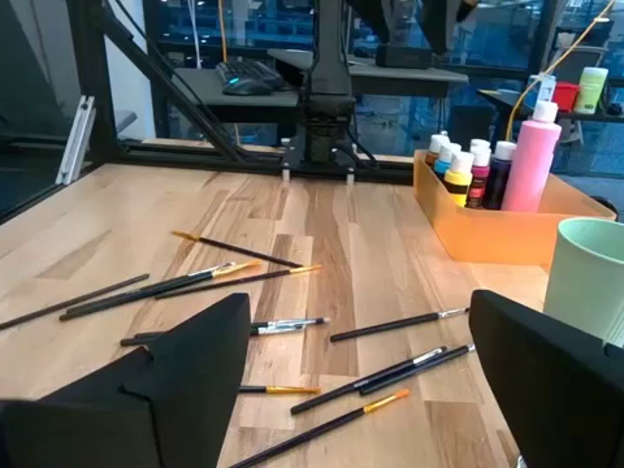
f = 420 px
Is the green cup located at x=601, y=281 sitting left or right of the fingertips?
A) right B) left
A
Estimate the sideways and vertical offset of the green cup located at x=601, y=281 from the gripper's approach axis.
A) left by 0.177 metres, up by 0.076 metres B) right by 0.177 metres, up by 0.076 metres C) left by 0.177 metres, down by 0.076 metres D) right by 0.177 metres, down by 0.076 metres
D
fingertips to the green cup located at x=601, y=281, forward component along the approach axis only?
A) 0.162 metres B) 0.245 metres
A
